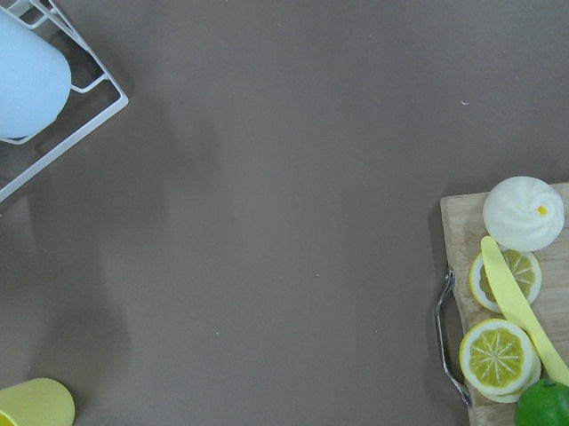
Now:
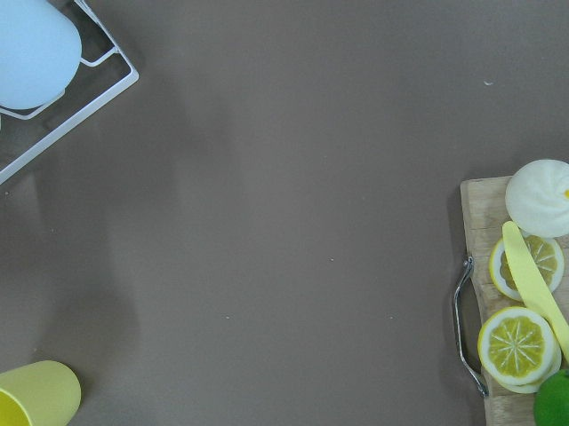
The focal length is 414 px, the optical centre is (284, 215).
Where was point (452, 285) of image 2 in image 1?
[434, 298]
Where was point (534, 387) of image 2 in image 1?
[515, 397]
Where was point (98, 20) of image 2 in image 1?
[89, 49]
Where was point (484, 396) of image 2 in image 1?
[468, 406]
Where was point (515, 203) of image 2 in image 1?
[492, 219]
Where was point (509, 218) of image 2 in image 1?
[487, 233]
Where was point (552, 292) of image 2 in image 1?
[530, 304]
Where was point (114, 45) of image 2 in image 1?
[104, 72]
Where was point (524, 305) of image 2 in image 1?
[504, 317]
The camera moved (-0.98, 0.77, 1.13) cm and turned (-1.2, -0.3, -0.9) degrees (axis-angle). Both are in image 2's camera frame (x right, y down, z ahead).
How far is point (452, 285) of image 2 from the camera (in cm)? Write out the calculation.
Match in image 1: (434, 298)
Lens distortion: small
Without the rotation = (434, 298) rotated by (1.2, 0.3, 0.9) degrees = (435, 292)
Parallax in x = 435 − 452 = -17 px
Pixels from centre = 435 − 284 = 151 px
Depth = (focal length × move right − pixels from centre × move ahead) / parallax = (414 × (-0.98) − 151 × 1.13) / (-17) = (-405.72 − 170.63) / (-17) = -576.35 / (-17) = 33.9 cm
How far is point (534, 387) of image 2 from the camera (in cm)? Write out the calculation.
Match in image 1: (515, 397)
Lens distortion: small
Without the rotation = (515, 397) rotated by (1.2, 0.3, 0.9) degrees = (513, 391)
Parallax in x = 513 − 534 = -21 px
Pixels from centre = 513 − 284 = 229 px
Depth = (focal length × move right − pixels from centre × move ahead) / parallax = (414 × (-0.98) − 229 × 1.13) / (-21) = (-405.72 − 258.77) / (-21) = -664.49 / (-21) = 31.6 cm
